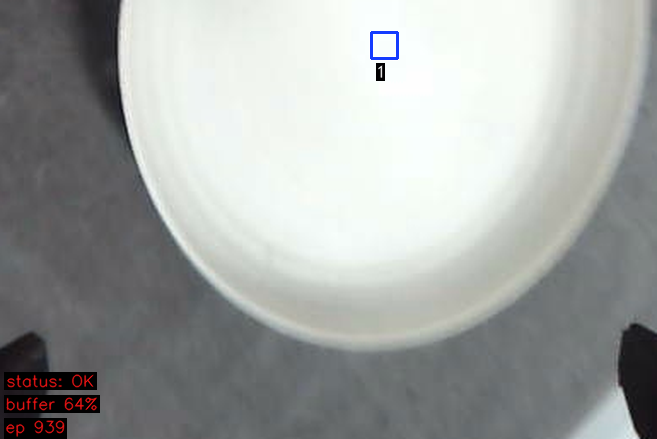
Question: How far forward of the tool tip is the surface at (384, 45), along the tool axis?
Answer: 0.172 meters

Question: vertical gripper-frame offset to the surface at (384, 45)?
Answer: Up: 0.014 meters

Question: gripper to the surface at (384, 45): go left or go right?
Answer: Right

